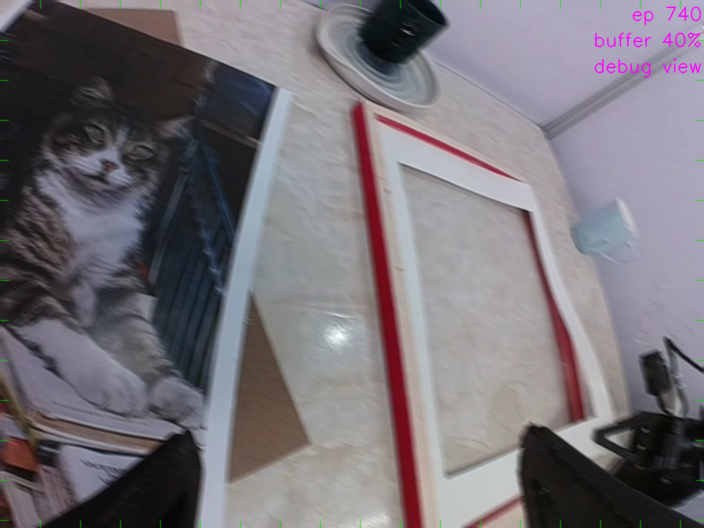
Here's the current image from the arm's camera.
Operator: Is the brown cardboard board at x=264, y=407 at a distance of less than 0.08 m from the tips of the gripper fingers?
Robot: no
